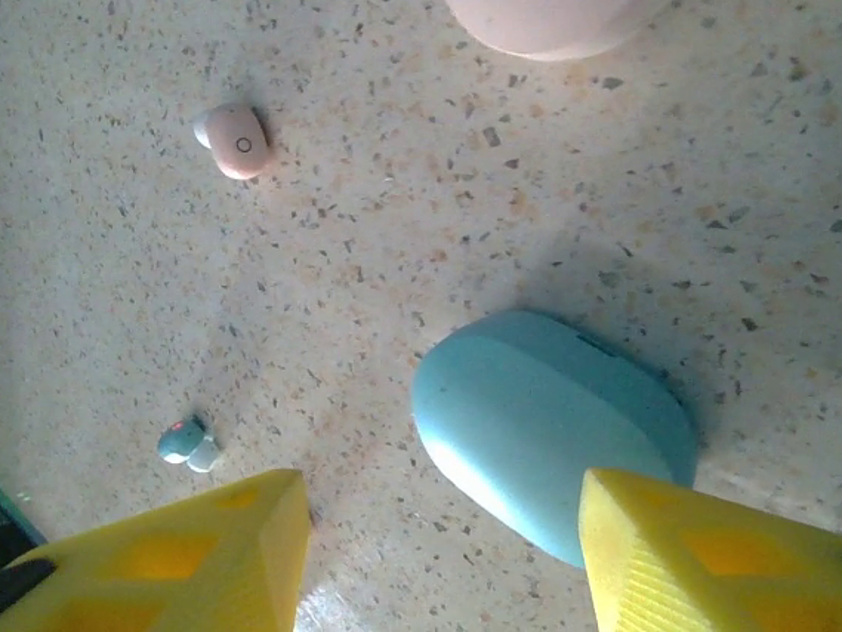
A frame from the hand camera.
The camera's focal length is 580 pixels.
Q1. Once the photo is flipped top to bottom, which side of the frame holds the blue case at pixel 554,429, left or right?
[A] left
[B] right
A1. B

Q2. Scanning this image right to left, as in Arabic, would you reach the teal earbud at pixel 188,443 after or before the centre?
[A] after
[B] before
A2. A

